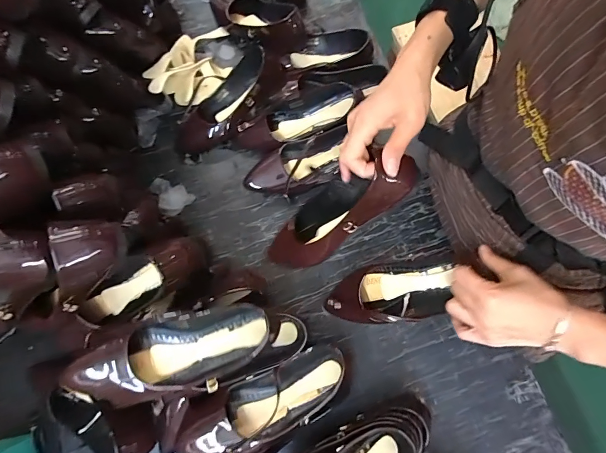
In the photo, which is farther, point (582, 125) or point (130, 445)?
point (130, 445)

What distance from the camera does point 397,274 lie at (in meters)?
0.513

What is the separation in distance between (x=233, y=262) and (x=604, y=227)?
1.666ft

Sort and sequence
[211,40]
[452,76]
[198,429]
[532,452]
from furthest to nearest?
[211,40], [532,452], [198,429], [452,76]

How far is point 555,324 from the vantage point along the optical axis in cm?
35.6

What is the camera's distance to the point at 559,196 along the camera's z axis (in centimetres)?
28.1

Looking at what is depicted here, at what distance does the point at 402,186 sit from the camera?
0.384 metres

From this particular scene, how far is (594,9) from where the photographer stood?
19.3cm

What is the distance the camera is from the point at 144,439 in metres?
0.529

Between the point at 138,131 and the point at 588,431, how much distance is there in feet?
7.398

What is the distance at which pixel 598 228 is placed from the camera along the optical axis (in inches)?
10.65

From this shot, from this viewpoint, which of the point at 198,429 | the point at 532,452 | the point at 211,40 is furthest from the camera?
the point at 211,40

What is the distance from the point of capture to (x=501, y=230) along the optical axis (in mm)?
426

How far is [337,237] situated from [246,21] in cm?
54.4

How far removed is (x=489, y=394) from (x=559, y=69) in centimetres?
52.9

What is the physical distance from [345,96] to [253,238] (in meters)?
0.297

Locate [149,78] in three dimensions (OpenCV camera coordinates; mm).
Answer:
(-267, -259, 634)

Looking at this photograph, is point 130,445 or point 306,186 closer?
point 130,445

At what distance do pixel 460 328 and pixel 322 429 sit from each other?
0.272 meters

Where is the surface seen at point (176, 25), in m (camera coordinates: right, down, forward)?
(-0.256, -0.409, 0.727)

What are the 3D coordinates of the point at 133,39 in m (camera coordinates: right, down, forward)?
(-0.279, -0.310, 0.596)

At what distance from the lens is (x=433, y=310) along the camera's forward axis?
0.458 metres

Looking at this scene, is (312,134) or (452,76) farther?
(312,134)
